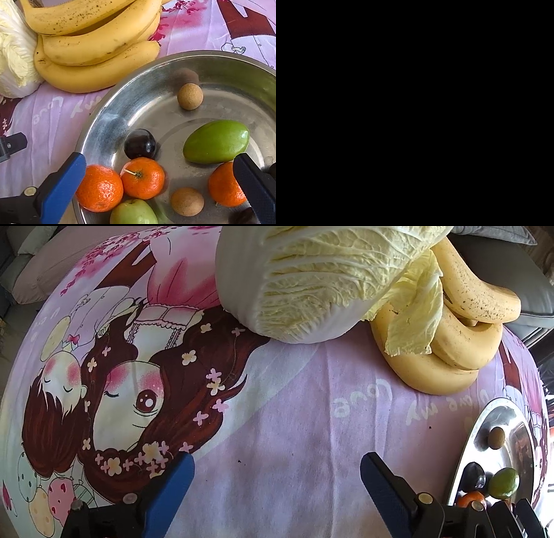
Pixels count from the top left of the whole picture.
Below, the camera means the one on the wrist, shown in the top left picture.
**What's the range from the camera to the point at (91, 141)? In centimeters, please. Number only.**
16.2

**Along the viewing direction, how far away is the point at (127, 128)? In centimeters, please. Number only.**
18.4

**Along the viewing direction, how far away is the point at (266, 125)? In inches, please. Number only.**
5.7

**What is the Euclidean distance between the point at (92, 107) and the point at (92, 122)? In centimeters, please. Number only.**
5.2

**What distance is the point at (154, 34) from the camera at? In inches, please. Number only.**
9.6

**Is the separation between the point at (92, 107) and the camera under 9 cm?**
No.

